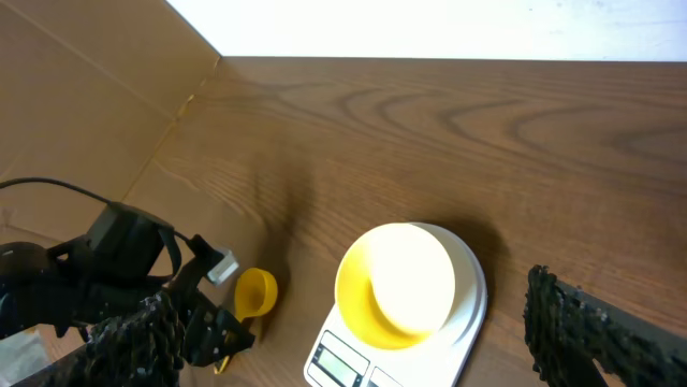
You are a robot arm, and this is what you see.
1. Where's the scale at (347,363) relative to you, gripper frame, all three ways? Answer in a sentence.
I'd say 6 millimeters right, 256 millimeters down and 194 millimeters forward.
2. L/R offset to the bright yellow plastic scoop from the tips? Tell me briefly.
From here, 120 millimeters left.
3. From the fingertips, how far forward (along the gripper axis) is the bright yellow plastic scoop? Tell me briefly.
315 millimeters more.
